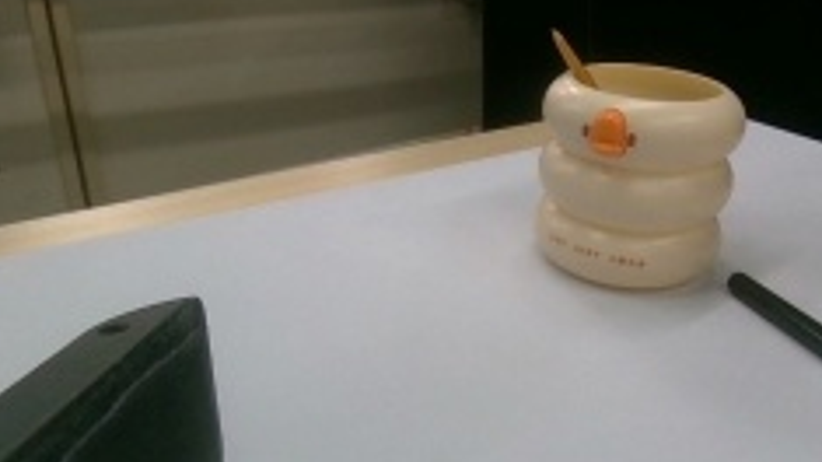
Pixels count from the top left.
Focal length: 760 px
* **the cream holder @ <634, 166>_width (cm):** 10
